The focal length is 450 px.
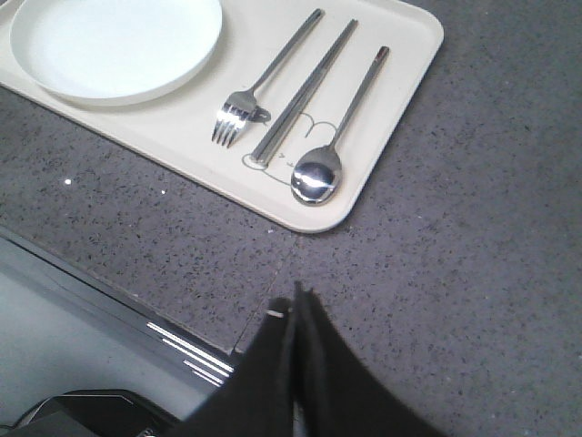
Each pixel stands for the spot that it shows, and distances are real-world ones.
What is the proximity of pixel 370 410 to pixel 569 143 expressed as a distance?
1.271 feet

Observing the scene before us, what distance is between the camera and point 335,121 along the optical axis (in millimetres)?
379

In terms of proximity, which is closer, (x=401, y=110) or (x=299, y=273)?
(x=299, y=273)

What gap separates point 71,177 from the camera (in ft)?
1.136

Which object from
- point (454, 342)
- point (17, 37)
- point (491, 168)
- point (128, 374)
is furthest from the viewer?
point (128, 374)

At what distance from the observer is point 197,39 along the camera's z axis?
0.419 m

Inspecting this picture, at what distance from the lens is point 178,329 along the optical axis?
0.298 m

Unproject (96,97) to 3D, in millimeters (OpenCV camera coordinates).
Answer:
(-152, -87, 359)

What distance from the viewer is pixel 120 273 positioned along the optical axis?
12.20 inches

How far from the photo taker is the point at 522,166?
0.361 meters

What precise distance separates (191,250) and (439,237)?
0.591 feet

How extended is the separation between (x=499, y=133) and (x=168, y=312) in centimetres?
29.9

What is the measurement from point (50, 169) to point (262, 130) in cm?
16.8

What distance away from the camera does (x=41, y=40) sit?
0.414 m

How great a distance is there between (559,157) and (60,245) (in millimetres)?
390

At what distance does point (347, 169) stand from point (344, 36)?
149 millimetres

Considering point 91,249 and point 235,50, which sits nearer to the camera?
point 91,249

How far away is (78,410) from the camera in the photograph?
981 millimetres

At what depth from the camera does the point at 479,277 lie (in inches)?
12.36

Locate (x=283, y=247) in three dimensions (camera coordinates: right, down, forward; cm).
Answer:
(-0.4, 2.8, 32.2)

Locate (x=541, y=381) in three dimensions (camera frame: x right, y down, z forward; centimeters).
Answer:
(15.8, 10.8, 28.2)

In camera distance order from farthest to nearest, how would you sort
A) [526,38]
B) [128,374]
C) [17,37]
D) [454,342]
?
[128,374] > [526,38] > [17,37] > [454,342]

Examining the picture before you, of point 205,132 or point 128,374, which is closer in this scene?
point 205,132
